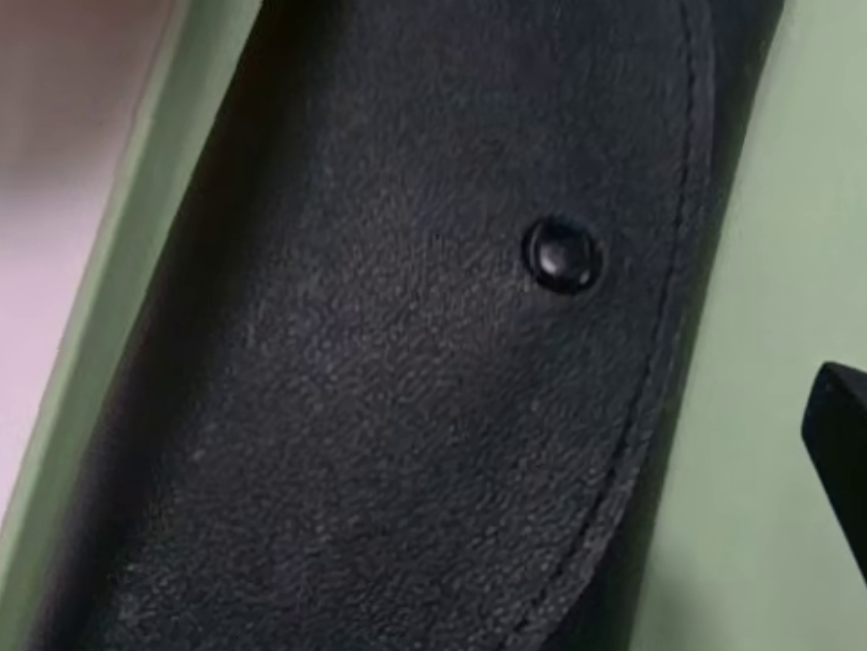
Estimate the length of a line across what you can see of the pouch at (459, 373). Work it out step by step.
Physical size ≈ 6.7 cm
Opposite edges: (147, 301), (672, 422)
Size in pixels = √((672 − 147)² + (422 − 301)²) = 539 px
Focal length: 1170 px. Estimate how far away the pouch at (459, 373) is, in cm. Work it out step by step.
Distance = focal length × physical size ÷ size in pixels = 1170 × 6.7 ÷ 539 = 14.5 cm
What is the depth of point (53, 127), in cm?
20.4
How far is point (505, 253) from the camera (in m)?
0.14
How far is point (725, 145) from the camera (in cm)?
16.2
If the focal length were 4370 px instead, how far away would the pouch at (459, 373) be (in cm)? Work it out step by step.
Distance = focal length × physical size ÷ size in pixels = 4370 × 6.7 ÷ 539 = 54.3 cm
